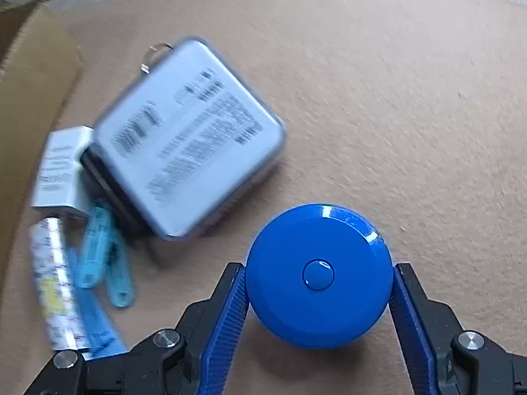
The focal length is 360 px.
(1) What is the distance between the camera and the blue disc?
Solution: 107 millimeters
(2) Judging by the image, how wide do you think the blue disc is?
Solution: 47 millimeters
